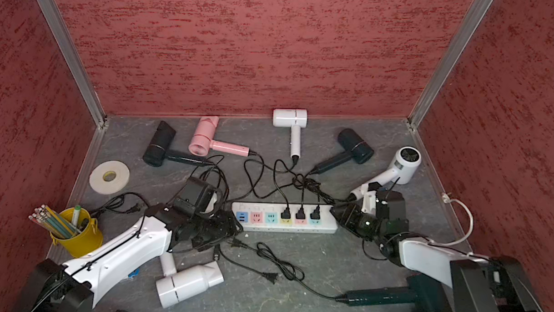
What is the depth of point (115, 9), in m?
0.938
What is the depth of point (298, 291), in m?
0.845
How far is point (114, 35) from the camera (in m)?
1.005
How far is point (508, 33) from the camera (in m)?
0.838
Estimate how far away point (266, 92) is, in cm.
116.5
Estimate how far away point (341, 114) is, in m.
1.257
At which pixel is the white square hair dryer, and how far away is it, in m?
(295, 119), 1.155 m
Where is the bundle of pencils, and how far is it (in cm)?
(44, 215), 78.1 cm
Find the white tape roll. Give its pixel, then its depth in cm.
(109, 177), 105.8 cm
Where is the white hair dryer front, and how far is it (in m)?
(176, 286), 0.787 m
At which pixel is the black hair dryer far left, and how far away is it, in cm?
(157, 152), 106.6 cm
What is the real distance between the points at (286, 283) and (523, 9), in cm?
88.7
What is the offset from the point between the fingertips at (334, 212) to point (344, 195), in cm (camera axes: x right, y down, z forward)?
5.6, -3.6, 8.5
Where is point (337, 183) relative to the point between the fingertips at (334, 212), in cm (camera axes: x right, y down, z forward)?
4.2, -6.8, 11.5
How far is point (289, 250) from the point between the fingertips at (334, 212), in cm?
16.7
